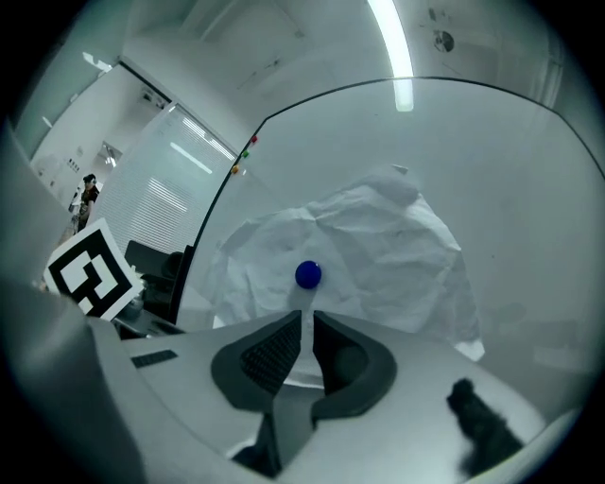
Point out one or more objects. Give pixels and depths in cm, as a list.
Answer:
- magnet [309,274]: 14.3 cm
- paper [388,245]: 12.2 cm

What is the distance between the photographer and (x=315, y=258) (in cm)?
15.5

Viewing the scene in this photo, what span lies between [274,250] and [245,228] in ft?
0.226

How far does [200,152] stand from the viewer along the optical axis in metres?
1.256

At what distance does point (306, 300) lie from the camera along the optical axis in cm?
14.1

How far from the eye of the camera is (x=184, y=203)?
1.232m

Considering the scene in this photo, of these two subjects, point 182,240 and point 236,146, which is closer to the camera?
point 182,240

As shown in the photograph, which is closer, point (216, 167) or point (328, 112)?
point (328, 112)

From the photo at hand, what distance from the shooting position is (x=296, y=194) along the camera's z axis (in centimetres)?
21.0

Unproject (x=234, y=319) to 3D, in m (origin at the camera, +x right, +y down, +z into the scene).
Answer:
(-0.095, 0.106, 0.169)

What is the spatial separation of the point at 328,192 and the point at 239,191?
0.231 metres

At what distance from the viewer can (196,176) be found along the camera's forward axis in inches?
50.19

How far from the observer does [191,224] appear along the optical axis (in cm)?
130.5

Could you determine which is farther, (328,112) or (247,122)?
(247,122)

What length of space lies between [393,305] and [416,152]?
0.625 ft

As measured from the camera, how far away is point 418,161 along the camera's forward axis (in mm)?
137

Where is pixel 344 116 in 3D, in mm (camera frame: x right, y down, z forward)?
(85, -268, 243)

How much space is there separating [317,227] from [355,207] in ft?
0.165
